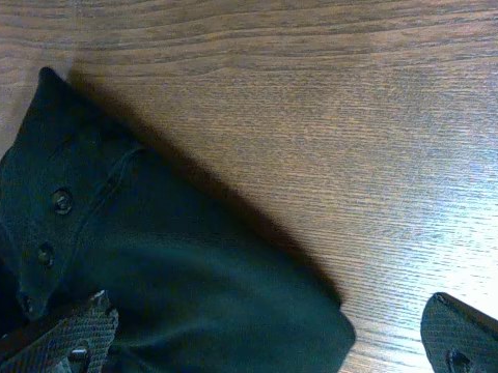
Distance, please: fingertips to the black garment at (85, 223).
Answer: 11.9 cm
